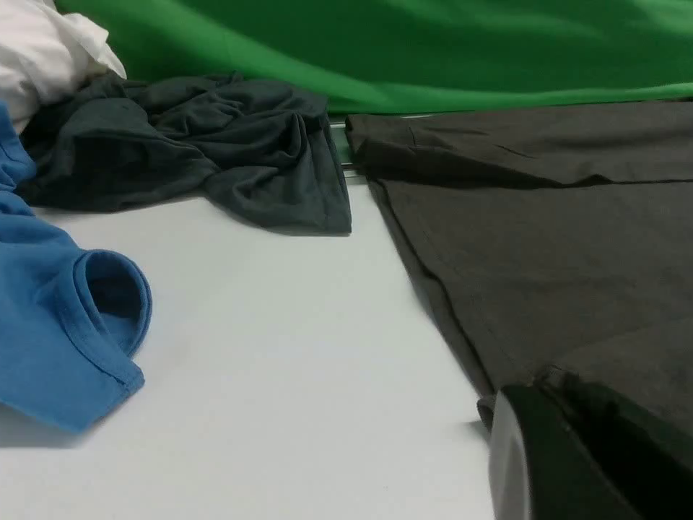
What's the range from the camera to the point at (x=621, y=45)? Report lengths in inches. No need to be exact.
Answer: It's about 27 inches away.
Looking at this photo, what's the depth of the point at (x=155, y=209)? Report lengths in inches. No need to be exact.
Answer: 20 inches or so.
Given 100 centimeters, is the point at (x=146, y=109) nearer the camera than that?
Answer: yes
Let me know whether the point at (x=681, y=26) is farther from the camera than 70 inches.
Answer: no
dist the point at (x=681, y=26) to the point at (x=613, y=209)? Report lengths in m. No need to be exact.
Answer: Somewhere around 0.28 meters.
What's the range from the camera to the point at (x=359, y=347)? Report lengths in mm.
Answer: 370 millimeters, roughly.
